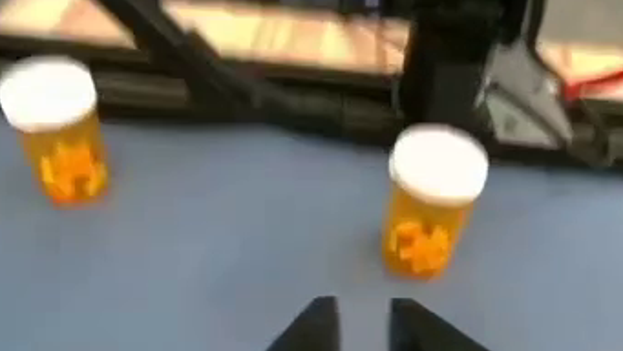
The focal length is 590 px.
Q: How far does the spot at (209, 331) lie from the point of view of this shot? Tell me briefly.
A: 277mm, roughly.
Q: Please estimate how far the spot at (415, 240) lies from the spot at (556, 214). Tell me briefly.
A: Roughly 114mm in a straight line.
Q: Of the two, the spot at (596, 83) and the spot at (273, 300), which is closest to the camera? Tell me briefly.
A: The spot at (273, 300) is nearer the lens.
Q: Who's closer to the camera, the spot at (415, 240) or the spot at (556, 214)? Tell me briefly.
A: The spot at (415, 240), by the look of it.
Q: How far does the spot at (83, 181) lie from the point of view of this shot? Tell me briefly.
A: 334mm, roughly.
